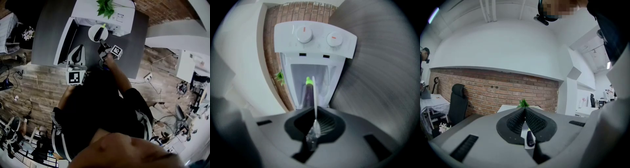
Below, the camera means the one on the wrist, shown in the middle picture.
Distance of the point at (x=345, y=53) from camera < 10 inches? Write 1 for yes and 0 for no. 1
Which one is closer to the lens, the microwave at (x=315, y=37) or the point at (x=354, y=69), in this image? The microwave at (x=315, y=37) sits closer.
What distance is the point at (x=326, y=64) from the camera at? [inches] Looks like 6.7 inches.
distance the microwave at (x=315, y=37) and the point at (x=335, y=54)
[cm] 9.1 centimeters or so.
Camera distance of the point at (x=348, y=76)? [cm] Roughly 17.4 centimeters from the viewpoint.
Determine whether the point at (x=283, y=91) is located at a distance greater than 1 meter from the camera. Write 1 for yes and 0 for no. 0
